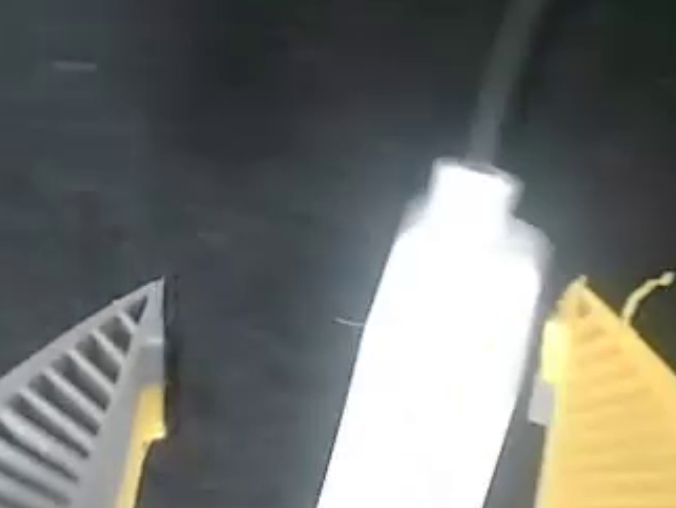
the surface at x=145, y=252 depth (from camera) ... 143 mm
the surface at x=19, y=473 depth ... 93 mm
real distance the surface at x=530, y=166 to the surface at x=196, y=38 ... 52 mm
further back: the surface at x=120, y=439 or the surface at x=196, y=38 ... the surface at x=196, y=38
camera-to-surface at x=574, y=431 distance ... 103 mm
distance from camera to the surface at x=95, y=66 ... 130 mm
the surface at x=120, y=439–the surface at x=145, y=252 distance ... 45 mm
